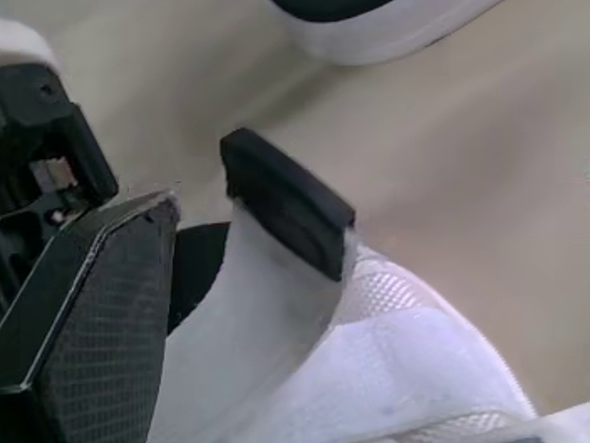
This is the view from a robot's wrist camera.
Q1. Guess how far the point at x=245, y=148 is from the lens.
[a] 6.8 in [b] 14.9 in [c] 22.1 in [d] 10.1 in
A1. a

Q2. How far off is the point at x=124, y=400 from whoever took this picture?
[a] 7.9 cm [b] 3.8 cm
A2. a

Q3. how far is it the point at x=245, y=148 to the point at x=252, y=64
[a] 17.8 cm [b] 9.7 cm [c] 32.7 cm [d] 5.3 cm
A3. d

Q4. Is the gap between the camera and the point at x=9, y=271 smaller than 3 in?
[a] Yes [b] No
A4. b

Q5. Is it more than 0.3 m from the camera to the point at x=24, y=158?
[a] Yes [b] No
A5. b

